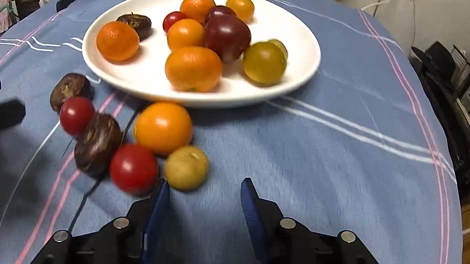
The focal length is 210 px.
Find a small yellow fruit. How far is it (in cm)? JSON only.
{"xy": [186, 168], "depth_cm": 11.5}
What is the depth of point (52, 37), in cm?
25.4
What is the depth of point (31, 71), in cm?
19.7
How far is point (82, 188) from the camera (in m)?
0.122
